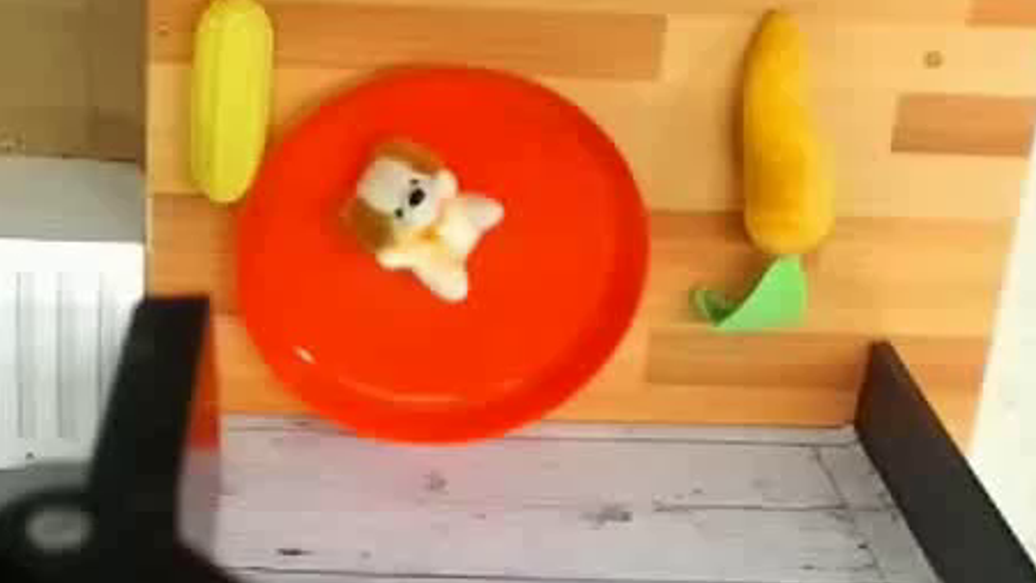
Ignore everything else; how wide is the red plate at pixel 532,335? 0.176 m.
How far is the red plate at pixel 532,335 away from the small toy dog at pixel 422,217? 0.086 m.
